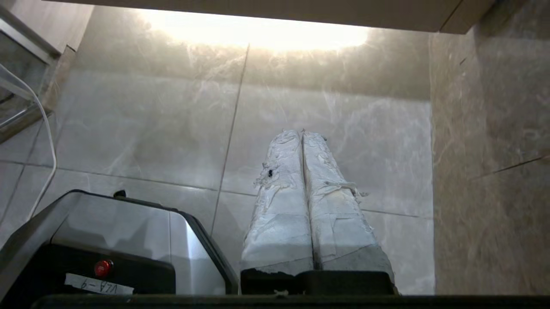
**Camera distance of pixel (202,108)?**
~82.9 centimeters

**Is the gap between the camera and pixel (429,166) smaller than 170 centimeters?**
yes

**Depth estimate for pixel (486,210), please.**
~52.7 centimeters

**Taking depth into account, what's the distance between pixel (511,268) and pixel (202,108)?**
~78.9 centimeters

